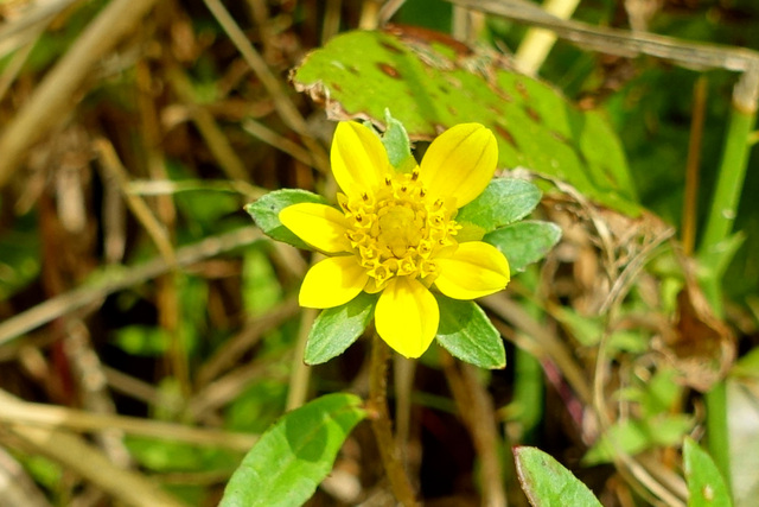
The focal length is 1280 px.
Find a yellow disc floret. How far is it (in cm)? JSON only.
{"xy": [399, 229], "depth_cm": 11.8}
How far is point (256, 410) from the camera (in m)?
0.173
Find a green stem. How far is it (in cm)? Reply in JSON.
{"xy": [720, 258], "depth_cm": 15.1}
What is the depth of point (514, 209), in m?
0.118
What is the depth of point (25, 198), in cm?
19.0
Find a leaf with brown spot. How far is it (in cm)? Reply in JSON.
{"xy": [469, 96], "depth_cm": 14.2}
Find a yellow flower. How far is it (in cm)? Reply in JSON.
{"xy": [400, 232], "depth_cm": 11.7}
